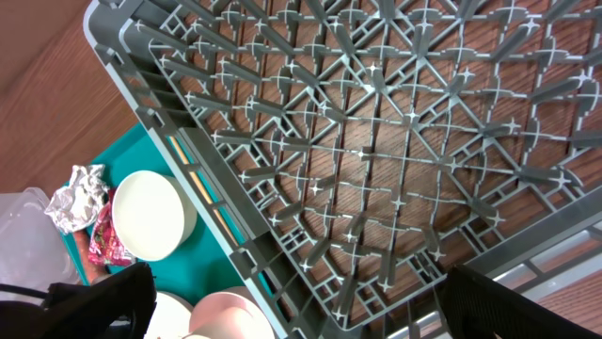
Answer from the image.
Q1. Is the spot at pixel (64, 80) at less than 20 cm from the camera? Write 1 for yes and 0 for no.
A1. 0

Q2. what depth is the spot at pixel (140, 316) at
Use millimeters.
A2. 87

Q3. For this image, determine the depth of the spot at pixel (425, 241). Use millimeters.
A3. 303

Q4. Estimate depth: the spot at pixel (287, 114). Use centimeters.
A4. 37.3

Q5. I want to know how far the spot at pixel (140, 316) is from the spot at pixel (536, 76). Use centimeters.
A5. 36.8

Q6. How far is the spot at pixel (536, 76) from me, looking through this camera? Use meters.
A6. 0.292

